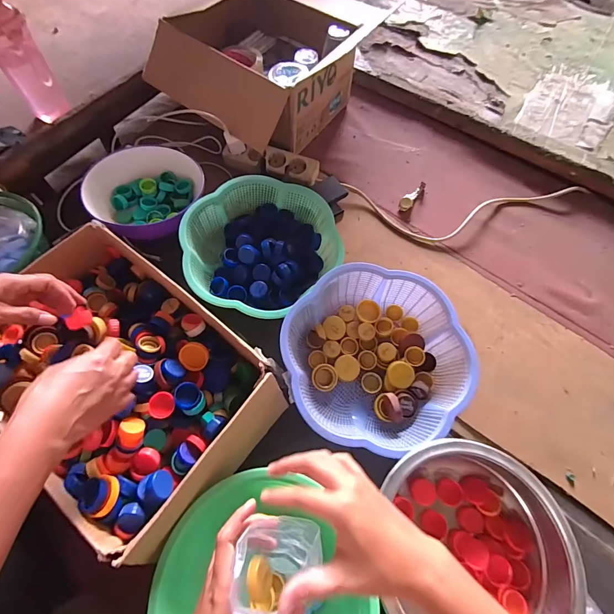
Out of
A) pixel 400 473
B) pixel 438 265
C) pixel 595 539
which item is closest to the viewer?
pixel 400 473

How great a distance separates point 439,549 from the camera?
0.303 meters

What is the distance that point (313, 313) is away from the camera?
1.857 feet

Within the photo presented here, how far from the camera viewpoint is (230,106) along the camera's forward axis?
0.689 meters

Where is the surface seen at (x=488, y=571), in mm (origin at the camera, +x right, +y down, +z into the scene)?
(220, 320, 476)

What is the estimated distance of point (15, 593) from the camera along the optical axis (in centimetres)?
41.7

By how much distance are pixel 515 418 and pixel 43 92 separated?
103.3 cm

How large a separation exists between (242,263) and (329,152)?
362mm

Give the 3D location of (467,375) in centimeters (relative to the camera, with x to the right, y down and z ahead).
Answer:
(22.0, 9.1, 51.1)

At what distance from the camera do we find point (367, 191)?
0.721 metres

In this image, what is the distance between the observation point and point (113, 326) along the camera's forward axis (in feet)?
1.620

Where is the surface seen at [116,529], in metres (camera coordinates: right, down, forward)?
(-0.213, 0.245, 0.405)

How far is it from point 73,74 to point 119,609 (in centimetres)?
99.5

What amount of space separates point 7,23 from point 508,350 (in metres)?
0.989

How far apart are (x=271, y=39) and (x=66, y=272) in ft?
2.316

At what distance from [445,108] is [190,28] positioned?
61.0 cm

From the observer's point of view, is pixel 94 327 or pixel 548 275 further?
pixel 548 275

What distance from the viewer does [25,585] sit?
1.391ft

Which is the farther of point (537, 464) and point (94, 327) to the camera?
point (537, 464)

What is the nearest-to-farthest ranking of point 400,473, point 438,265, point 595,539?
point 400,473 < point 595,539 < point 438,265

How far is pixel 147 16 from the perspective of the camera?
0.868 meters

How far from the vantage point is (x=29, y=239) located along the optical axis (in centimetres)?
54.2

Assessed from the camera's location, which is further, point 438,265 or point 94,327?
point 438,265
